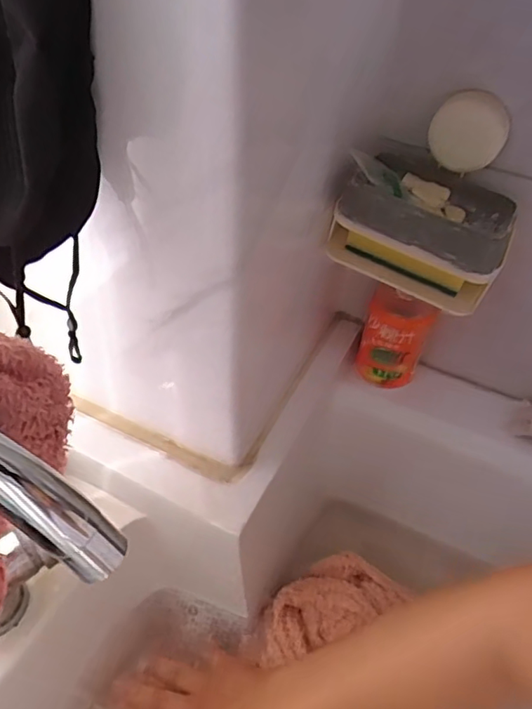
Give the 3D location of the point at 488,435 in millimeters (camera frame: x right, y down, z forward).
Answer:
(215, 79, 543)

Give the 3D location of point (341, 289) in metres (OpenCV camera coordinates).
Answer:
(0.081, -0.070, 0.601)

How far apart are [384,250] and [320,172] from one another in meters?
0.077

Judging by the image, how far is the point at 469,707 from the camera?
356mm

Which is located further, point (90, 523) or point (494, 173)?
point (494, 173)

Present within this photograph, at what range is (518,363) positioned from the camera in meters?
0.561

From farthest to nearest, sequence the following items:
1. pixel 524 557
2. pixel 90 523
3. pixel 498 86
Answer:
1. pixel 524 557
2. pixel 498 86
3. pixel 90 523

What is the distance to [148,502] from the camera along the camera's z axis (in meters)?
0.478

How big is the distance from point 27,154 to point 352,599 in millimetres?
467

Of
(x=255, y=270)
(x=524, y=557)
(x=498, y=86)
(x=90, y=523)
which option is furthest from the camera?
(x=524, y=557)

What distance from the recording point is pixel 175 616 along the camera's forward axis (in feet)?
1.765

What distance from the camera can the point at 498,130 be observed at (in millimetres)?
395

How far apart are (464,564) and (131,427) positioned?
1.283 ft

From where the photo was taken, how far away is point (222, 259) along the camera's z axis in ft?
1.075

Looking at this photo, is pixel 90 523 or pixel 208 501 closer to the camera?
pixel 90 523

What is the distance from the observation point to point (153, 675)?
0.507 meters

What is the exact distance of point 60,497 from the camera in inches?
8.13

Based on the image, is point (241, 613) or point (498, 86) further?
point (241, 613)

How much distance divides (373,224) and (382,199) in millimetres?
21

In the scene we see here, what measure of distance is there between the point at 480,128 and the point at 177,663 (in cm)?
51.4

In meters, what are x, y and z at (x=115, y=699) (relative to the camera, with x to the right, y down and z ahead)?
(-0.132, 0.303, 0.493)

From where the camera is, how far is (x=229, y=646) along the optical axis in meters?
0.518

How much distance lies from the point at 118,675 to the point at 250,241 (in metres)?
0.404
